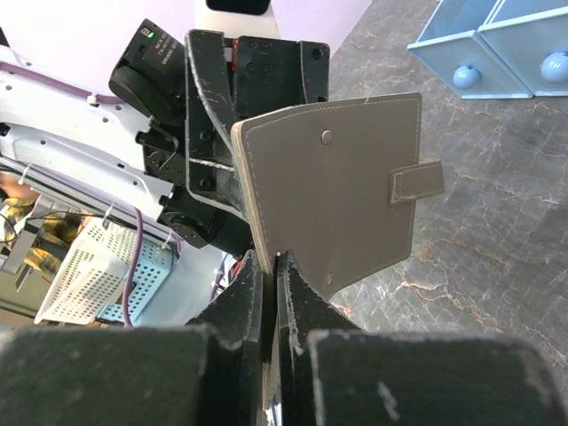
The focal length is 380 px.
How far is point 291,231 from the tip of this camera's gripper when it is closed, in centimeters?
1.5

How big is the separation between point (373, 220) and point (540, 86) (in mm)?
201

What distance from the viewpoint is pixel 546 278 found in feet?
0.741

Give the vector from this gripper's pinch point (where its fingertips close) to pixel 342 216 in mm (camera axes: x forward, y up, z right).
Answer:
(10, 16, 29)

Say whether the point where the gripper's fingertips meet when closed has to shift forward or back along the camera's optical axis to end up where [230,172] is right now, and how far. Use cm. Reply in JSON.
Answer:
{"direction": "forward", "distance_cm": 7.6}

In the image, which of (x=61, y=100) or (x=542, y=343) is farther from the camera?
(x=61, y=100)

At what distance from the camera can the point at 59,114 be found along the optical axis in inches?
14.33

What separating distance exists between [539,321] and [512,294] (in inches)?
0.88

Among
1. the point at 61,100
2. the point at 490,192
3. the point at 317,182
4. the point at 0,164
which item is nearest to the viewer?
the point at 317,182

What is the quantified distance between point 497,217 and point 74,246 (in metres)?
1.073

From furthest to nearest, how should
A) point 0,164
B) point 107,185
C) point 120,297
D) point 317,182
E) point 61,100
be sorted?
point 120,297 > point 0,164 > point 107,185 > point 61,100 > point 317,182

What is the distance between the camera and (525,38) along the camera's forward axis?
23.9cm

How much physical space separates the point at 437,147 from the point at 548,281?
0.535 ft

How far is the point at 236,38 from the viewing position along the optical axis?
0.242m

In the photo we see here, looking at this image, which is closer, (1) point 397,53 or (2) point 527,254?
(2) point 527,254

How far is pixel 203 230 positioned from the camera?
0.499 meters

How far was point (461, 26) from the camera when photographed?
32.9cm

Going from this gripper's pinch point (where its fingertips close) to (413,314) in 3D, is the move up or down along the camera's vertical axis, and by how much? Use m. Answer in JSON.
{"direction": "down", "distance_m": 0.059}

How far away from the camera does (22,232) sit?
796 millimetres

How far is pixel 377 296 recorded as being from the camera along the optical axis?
0.326m

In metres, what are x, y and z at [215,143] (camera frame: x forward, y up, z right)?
(0.240, 0.044, -0.043)

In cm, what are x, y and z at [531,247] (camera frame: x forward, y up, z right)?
(24.1, -2.1, 15.4)

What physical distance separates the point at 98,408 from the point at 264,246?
105mm

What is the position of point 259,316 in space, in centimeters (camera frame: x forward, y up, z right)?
(8.6, -2.3, -0.5)

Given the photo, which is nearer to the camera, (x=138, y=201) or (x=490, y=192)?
(x=490, y=192)

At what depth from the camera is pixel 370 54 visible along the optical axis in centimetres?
55.9

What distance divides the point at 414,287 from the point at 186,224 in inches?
11.42
